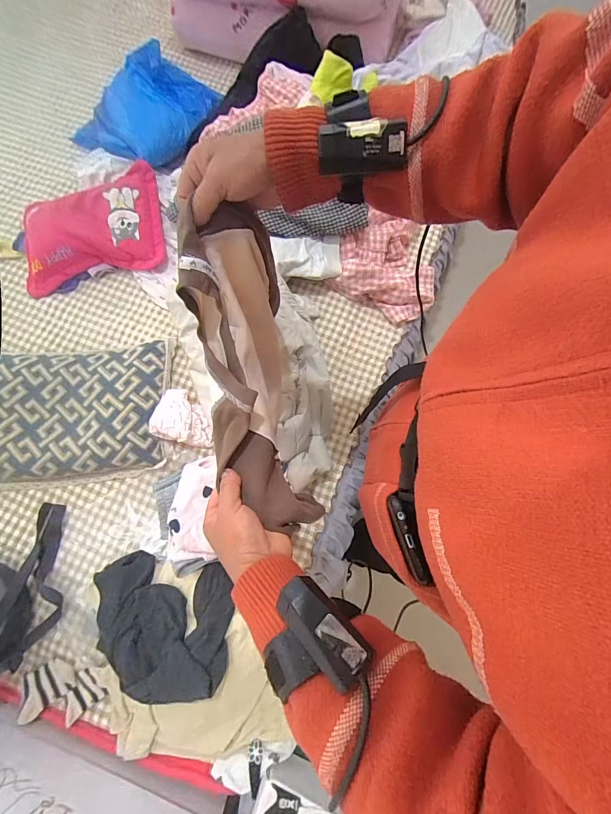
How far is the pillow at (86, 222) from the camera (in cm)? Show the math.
Edge pixels: (25, 246), (160, 212)
True size ≈ 33.0 cm
Size in the image = √((160 − 25)² + (246 − 212)²) = 139 px
Focal length ≈ 360 px
Depth = focal length × true size / size in the image = 360 × 33.0 / 139 = 85.5 cm
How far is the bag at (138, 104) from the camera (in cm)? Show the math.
Edge pixels: (156, 40), (85, 149)
True size ≈ 33.7 cm
Size in the image = √((156 − 85)² + (149 − 40)²) = 130 px
Depth = focal length × true size / size in the image = 360 × 33.7 / 130 = 93.3 cm
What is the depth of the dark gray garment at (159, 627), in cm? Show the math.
Edge pixels: (150, 553), (151, 705)
True size ≈ 25.8 cm
Size in the image = √((151 − 150)² + (705 − 553)²) = 152 px
Depth = focal length × true size / size in the image = 360 × 25.8 / 152 = 61.1 cm
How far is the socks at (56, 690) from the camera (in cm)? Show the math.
Edge pixels: (21, 693), (107, 693)
True size ≈ 15.3 cm
Size in the image = 107 − 21 = 86 px
Depth = focal length × true size / size in the image = 360 × 15.3 / 86 = 64.0 cm
